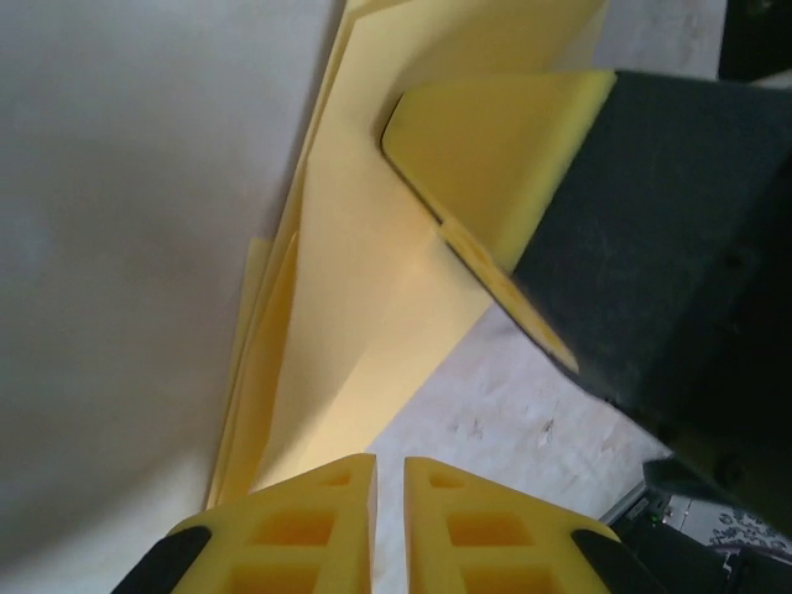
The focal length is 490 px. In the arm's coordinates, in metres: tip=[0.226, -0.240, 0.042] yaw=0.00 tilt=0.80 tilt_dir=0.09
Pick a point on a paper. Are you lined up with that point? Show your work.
Paper: at (360, 308)
Where the gripper would land if it went straight down: (305, 417)
Gap right in the picture ≈ 0.017 m
Gap up in the picture ≈ 0.022 m
Picture right, in the arm's axes = (cos(yaw), sin(yaw)) = (cos(0.00), sin(0.00)) = (1.000, 0.000)
Picture up, in the arm's axes = (-sin(yaw), cos(yaw)) = (0.000, 1.000)
Move = gap right * picture right + gap up * picture up = 0.017 * (1.000, 0.000) + 0.022 * (0.000, 1.000) = (0.017, 0.022) m
New position = tip + move = (0.226, -0.240) + (0.017, 0.022) = (0.243, -0.218) m
Distance to move = sqrt(0.017^2 + 0.022^2) = 0.028 m
Lined up (within 0.02 m)? 0.028 >= 0.02, so no
